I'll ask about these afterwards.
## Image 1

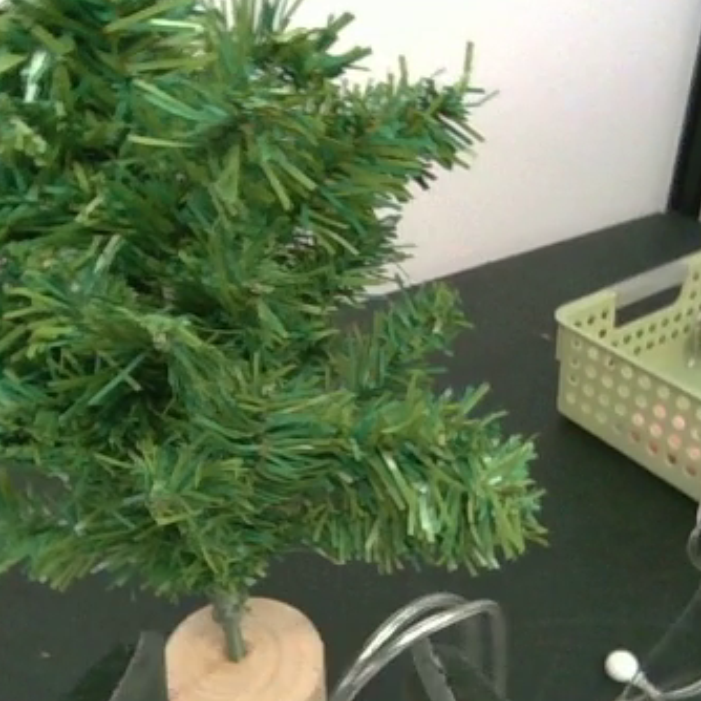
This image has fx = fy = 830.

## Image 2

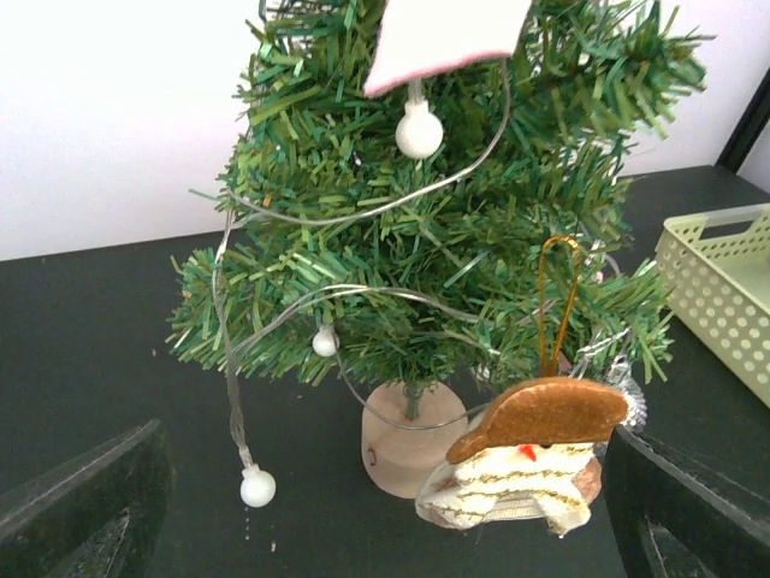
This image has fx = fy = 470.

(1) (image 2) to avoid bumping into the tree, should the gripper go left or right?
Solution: left
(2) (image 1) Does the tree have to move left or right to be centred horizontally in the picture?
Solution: right
